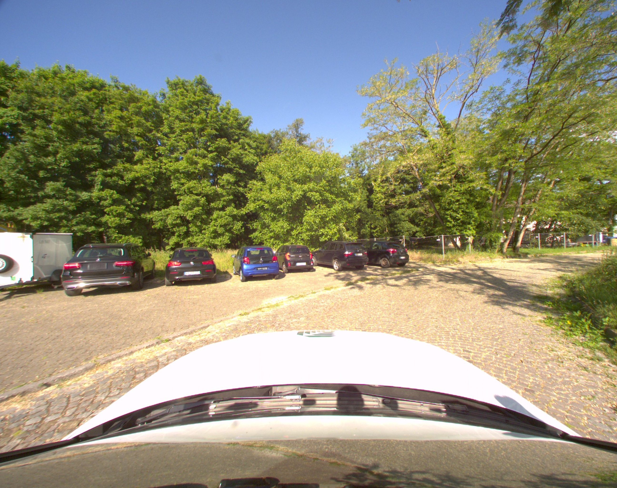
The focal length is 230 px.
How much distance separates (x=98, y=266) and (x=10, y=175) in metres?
14.5

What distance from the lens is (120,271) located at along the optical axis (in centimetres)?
726

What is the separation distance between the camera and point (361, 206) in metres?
34.9

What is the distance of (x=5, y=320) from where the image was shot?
4936 millimetres

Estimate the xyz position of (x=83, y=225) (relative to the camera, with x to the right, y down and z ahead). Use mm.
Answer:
(-15811, -1156, 15915)

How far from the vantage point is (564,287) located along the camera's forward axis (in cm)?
720

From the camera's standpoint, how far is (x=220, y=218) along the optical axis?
2073 cm

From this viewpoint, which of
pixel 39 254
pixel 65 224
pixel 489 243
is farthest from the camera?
pixel 489 243

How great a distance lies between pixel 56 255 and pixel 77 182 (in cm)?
1346

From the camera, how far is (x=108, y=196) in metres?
17.2

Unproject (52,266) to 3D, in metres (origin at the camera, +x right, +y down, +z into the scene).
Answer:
(-9.56, 0.86, 8.49)

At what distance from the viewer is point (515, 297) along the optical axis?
635 cm

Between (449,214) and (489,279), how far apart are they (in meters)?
11.3

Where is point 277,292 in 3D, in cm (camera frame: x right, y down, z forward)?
(-116, 159, 748)

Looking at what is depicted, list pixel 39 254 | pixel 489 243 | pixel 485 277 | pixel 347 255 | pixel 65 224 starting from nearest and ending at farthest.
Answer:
pixel 39 254, pixel 485 277, pixel 347 255, pixel 65 224, pixel 489 243

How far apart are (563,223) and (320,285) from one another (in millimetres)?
30479

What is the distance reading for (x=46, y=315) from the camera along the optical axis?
522cm

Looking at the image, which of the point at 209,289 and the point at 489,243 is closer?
the point at 209,289

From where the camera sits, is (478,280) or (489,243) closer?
(478,280)

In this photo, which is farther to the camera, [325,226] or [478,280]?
[325,226]

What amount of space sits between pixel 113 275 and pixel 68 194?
1421cm

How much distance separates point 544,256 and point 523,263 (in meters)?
7.61

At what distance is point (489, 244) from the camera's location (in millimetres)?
19265
